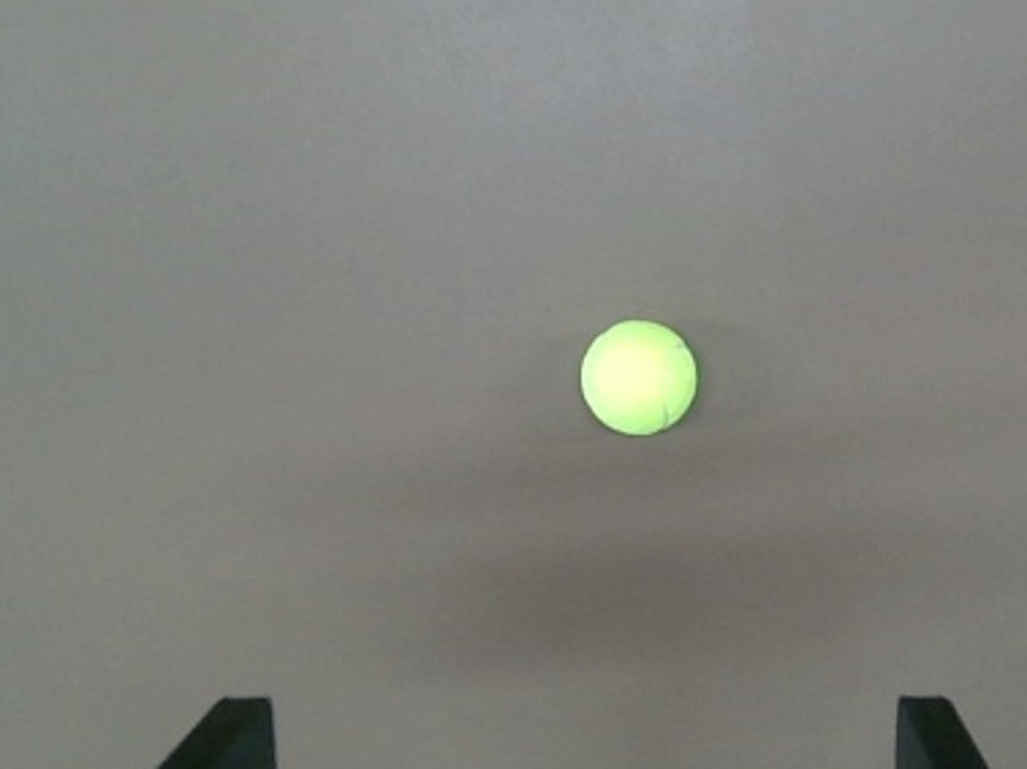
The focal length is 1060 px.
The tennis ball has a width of 2.5 inches.
